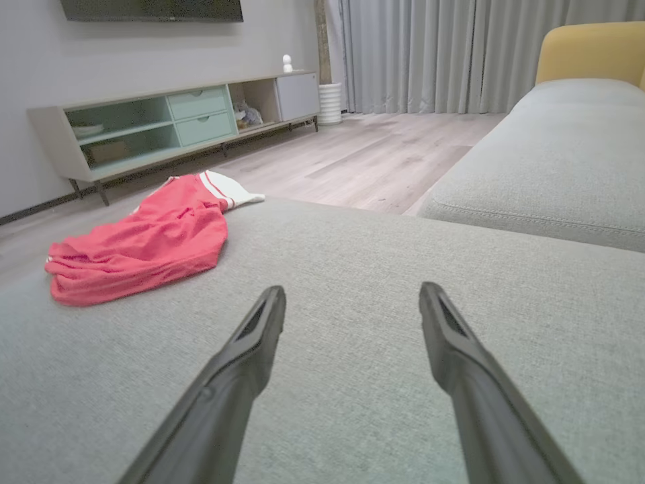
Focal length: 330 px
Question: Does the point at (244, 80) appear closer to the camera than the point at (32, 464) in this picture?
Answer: nope

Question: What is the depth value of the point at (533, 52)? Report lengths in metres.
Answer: ~2.895 meters

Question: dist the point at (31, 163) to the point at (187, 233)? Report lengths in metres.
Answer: ~2.093 meters

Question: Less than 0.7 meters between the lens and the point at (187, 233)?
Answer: yep

